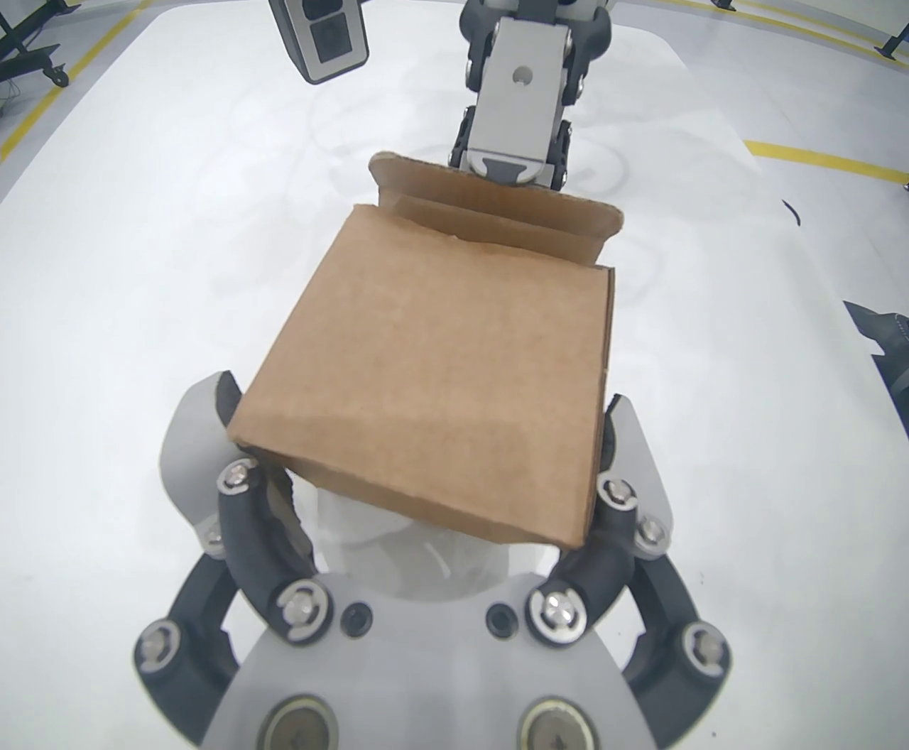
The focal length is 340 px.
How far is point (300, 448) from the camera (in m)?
0.07
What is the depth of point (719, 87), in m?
1.41
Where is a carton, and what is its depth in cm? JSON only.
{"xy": [440, 370], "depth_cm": 8.2}
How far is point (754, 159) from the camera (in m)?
0.27
